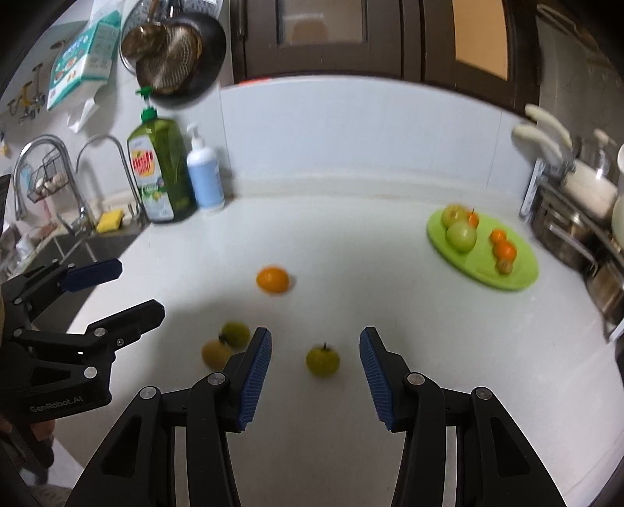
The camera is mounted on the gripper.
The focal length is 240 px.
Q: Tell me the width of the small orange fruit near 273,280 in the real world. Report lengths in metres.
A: 0.038 metres
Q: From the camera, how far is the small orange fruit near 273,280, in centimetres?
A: 26.9 centimetres
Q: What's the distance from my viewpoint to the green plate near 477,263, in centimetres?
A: 31.2 centimetres
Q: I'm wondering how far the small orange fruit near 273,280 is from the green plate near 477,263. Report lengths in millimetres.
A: 302 millimetres
